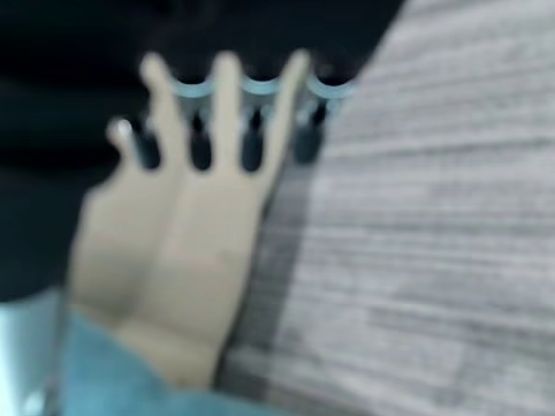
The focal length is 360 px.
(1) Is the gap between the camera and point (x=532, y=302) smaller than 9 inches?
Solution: No
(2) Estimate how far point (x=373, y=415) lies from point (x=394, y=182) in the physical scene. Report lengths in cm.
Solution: I'd say 25.5 centimeters.
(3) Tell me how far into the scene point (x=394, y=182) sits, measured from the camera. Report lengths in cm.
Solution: It's about 45.6 centimeters away.
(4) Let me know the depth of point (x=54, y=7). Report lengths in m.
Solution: It's about 0.050 meters away.
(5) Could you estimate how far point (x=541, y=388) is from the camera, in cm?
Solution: Depth: 30.7 centimeters.
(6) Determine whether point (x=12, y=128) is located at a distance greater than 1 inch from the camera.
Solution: Yes
